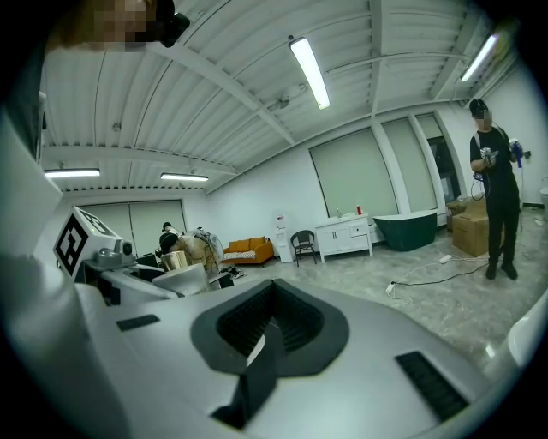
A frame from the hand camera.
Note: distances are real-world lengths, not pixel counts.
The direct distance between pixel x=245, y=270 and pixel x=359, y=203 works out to 321 centimetres.
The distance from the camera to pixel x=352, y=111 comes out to 206 centimetres.
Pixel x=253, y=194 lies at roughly 379 centimetres from the camera.
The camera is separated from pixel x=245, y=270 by 319 centimetres.
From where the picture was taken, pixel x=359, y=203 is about 260 centimetres away.
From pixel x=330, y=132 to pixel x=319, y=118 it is 52 centimetres.
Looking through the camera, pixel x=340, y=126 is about 251 centimetres away.
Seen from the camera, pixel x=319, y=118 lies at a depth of 230 centimetres.
